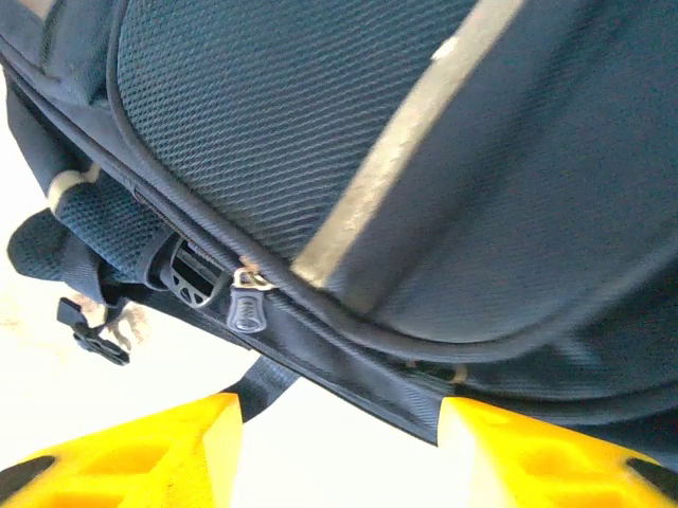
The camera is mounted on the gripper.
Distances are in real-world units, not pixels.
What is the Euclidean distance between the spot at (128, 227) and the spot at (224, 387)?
0.105 meters
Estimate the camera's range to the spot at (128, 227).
0.202 meters
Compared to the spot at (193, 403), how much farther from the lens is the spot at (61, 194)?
0.132 meters
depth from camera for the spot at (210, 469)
0.075 meters
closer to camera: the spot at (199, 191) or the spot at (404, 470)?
the spot at (199, 191)
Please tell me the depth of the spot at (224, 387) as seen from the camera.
0.241 meters
